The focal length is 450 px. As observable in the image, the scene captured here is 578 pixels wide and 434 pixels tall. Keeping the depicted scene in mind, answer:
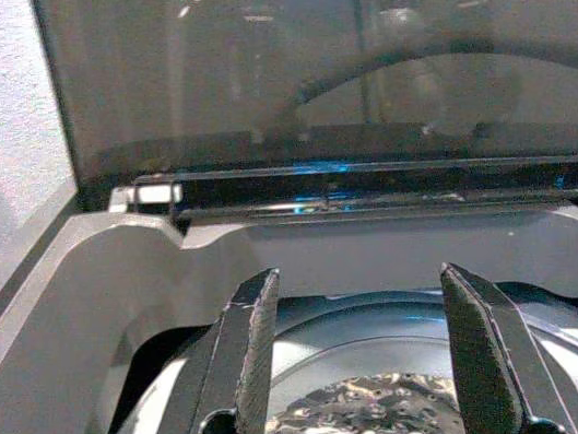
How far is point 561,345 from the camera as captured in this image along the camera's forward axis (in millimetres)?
354

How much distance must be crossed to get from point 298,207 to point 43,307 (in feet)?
0.529

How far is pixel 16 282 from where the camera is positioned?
0.202 m

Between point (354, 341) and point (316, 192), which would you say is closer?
point (316, 192)

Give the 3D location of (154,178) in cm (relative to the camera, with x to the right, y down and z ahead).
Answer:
(-8.5, -2.4, 28.6)

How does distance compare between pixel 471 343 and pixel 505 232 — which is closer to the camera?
pixel 471 343

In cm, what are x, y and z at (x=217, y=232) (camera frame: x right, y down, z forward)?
(-4.4, 1.0, 27.9)

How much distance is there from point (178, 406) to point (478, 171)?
292mm

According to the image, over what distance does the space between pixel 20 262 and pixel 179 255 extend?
0.271ft

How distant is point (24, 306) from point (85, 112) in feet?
0.413

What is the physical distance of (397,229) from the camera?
0.986 feet

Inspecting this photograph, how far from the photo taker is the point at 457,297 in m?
0.095

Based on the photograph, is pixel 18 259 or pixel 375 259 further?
pixel 375 259

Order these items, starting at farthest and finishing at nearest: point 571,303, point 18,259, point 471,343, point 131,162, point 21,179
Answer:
point 21,179, point 571,303, point 131,162, point 18,259, point 471,343

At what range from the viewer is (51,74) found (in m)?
0.251

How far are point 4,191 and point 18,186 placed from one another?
13 mm

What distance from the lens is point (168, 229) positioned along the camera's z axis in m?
0.266

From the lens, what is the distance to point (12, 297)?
0.195 meters

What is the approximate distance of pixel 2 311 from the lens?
186 millimetres

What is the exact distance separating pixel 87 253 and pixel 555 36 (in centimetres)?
30.6

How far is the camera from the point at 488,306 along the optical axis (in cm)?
8.2

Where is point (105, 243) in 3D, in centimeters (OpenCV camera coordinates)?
(-9.9, 1.4, 24.4)

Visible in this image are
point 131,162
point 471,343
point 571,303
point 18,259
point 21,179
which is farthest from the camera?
point 21,179
